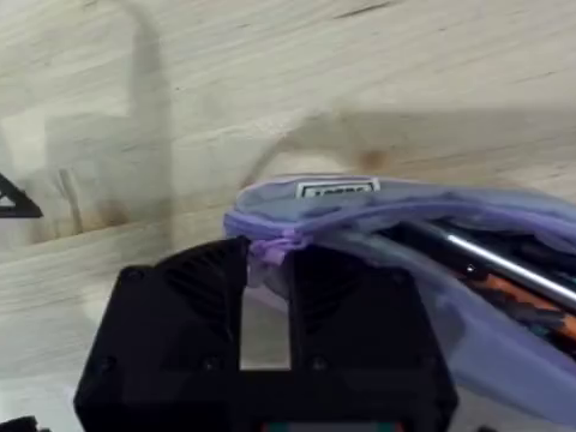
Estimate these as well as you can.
(1) Say the depth of the spot at column 185, row 351. (in mm) A rough figure will do.
Solution: 118
(2) Is the gap between the camera and the spot at column 41, row 131 smaller than 450 millimetres?
Solution: Yes.
(3) So how far away from us is the spot at column 148, row 229 in this picture? (in mm) A rough figure will do.
Solution: 283
(4) Tell me if the spot at column 405, row 298 is beyond 200 millimetres from the camera.
Solution: No.
(5) Is the spot at column 353, row 154 or the spot at column 565, row 305 the nearer one?
Solution: spot at column 565, row 305
(6) How far does the spot at column 565, row 305 sit from the spot at column 353, row 154? (in mm) A rough figure will do.
Solution: 128
